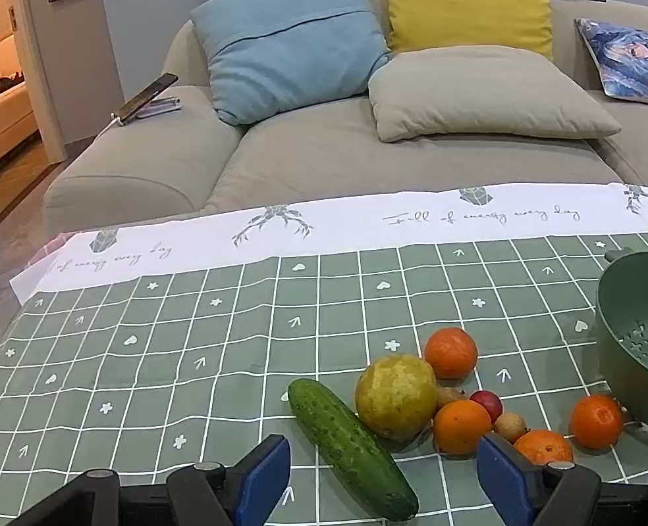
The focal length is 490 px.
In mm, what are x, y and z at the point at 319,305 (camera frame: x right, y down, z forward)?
(-5, 45, 525)

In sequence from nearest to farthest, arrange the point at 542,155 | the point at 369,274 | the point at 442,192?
the point at 369,274 < the point at 442,192 < the point at 542,155

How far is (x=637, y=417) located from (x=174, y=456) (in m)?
0.38

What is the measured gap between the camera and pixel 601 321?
1.105 ft

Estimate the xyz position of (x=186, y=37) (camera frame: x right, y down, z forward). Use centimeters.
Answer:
(-40.3, -64.9, 126.0)

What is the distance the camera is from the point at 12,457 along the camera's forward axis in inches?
15.63

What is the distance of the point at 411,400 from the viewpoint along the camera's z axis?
0.34 metres

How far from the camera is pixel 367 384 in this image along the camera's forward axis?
1.171 ft

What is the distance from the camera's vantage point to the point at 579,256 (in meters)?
0.54

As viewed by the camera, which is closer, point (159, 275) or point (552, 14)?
point (159, 275)

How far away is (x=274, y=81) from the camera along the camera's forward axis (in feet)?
3.60

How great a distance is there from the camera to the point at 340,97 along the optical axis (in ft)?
3.74

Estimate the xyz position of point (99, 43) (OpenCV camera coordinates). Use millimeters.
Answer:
(-1275, -1254, 2348)

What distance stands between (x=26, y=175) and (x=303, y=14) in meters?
2.42

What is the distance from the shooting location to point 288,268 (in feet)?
1.94

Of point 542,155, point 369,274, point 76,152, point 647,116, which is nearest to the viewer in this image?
point 369,274

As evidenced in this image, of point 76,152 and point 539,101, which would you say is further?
point 76,152

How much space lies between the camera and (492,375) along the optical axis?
40.8cm

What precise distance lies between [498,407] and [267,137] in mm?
778

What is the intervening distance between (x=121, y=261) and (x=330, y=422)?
1.495 ft

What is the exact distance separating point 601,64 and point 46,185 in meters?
2.62

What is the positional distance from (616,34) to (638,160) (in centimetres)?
54.7
